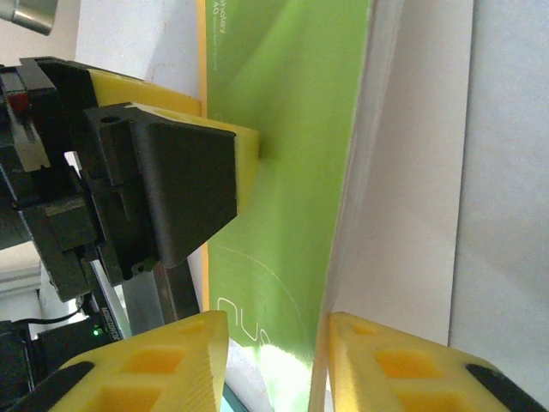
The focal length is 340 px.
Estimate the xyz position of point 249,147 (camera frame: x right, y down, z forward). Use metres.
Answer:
(-0.010, -0.025, 0.141)

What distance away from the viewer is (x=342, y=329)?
7.8cm

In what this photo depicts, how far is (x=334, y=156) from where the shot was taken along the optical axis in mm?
137

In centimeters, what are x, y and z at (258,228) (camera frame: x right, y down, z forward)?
(-0.7, 1.2, 17.6)

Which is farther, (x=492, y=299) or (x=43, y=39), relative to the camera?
(x=43, y=39)

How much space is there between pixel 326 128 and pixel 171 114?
0.198 feet

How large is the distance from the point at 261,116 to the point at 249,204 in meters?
0.045

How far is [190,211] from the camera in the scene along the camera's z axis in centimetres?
12.4

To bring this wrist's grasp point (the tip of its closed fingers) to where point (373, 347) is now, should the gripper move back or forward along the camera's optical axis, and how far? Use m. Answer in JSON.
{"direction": "back", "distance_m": 0.023}

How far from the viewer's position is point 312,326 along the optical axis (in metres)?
0.156

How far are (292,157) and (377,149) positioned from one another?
1.55 inches

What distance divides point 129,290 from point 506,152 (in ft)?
0.831

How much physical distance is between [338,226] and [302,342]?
0.209 feet

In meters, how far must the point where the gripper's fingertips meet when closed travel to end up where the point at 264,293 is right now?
0.086

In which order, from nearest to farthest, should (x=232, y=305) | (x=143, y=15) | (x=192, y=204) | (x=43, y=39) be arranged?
1. (x=192, y=204)
2. (x=232, y=305)
3. (x=143, y=15)
4. (x=43, y=39)

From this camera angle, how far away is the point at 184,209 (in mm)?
122

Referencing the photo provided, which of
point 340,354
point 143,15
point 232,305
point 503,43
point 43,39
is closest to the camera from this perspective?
point 340,354

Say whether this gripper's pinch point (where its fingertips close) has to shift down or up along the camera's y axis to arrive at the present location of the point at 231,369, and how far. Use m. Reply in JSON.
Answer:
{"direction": "down", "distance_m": 0.070}

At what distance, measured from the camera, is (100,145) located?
0.336 ft

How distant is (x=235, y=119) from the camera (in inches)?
6.99

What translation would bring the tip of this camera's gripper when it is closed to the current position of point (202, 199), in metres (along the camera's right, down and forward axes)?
(-0.028, -0.036, 0.032)

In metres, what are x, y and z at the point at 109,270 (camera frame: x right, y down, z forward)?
(-0.058, 0.023, 0.119)

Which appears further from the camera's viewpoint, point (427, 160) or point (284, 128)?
point (284, 128)

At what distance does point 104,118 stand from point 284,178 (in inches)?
3.14

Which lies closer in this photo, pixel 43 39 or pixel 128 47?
pixel 128 47

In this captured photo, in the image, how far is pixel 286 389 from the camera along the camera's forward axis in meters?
0.175

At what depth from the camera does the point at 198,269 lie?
0.746 feet
